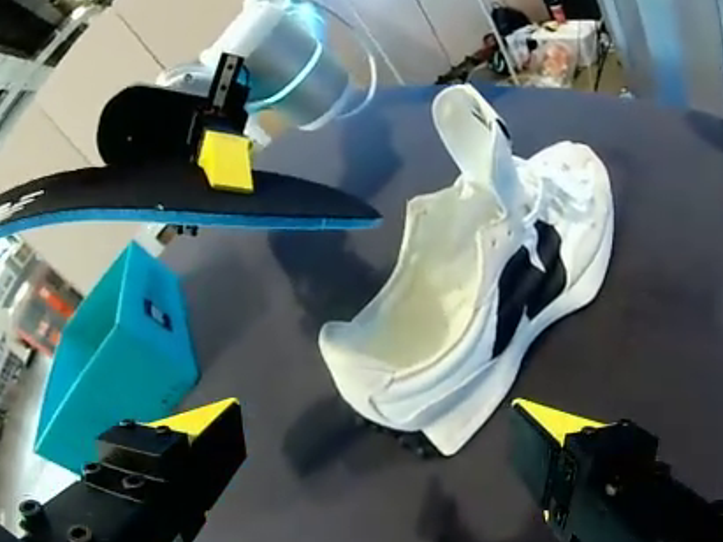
How far does the camera sit from the point at [81, 106]? (in cm) Roughly is fine. Reply in plain English. Answer: The distance between the lens and the point at [81, 106] is 164 cm.
How far does the camera sit from the point at [196, 9]? (in cm) Roughly is fine. Reply in plain English. Answer: The distance between the lens and the point at [196, 9] is 162 cm.
How far does the camera sit from the point at [581, 497]? (in cm) Roughly is fine. Reply in plain English. Answer: The distance between the lens and the point at [581, 497] is 6 cm.
How far does the camera sit from the point at [203, 268]? (in cm) Roughly is fine. Reply in plain English. Answer: The distance between the lens and the point at [203, 268] is 70 cm.
How far does the camera sit from the point at [511, 254]? (in cm) Roughly is fine. Reply in plain English. Answer: The distance between the lens and the point at [511, 254] is 21 cm.
How far does the camera sit from the point at [458, 382]? (in cm) Roughly is fine. Reply in plain English. Answer: The distance between the lens and the point at [458, 382] is 21 cm.
